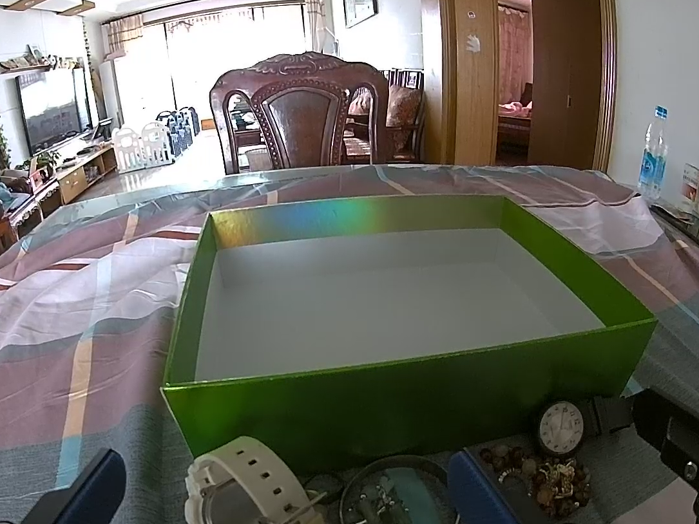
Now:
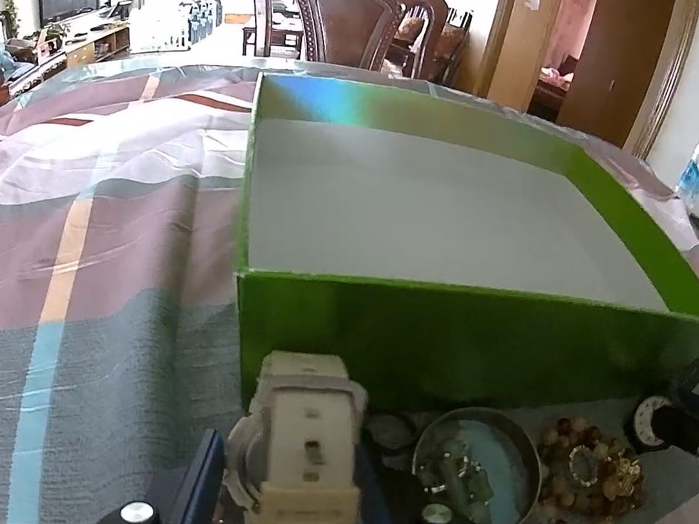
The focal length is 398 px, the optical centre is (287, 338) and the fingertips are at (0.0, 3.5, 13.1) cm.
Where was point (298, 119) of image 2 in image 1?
[242, 245]
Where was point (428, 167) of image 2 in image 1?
[360, 258]
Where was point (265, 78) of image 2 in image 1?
[211, 215]
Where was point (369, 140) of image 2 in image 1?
[307, 248]
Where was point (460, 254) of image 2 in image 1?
[389, 331]
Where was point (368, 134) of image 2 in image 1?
[305, 244]
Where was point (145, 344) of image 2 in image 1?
[135, 444]
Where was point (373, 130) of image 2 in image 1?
[309, 240]
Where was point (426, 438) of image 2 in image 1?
[353, 488]
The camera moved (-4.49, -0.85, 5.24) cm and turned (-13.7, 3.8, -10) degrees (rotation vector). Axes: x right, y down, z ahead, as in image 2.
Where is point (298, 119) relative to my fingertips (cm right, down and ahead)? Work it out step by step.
Same point in image 1: (242, 245)
Lens distortion: large, but it has little effect on this depth
With the camera's turn undone = (242, 245) rotated by (13.7, -3.8, 10) degrees = (237, 126)
Disparity in x = 237 - 298 = -61 px
Pixels from centre = 237 - 287 = -50 px
Depth = (focal length · move right - pixels from centre · move ahead) / disparity = (398 · (-4.49) - (-50) · 5.24) / (-61) = (-1787.02 - (-262)) / (-61) = -1525.02 / (-61) = 25.0 cm
Right of the camera ≈ 0.8 cm
Down from the camera ≈ -15.4 cm
From the fingertips = (right, down, depth) - fingertips = (0.8, -15.4, 25.0) - (0.0, 3.5, 13.1) = (0.8, -18.9, 11.9) cm
Would the fingertips close on that exact spot? no
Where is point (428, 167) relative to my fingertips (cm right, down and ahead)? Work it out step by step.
Same point in image 1: (360, 258)
Lens distortion: too large to triangulate
Depth ≈ 27.1 cm
Right of the camera ≈ 10.9 cm
Down from the camera ≈ -13.2 cm
From the fingertips = (right, down, depth) - fingertips = (10.9, -13.2, 27.1) - (0.0, 3.5, 13.1) = (10.9, -16.7, 14.0) cm
Would the fingertips close on that exact spot? no
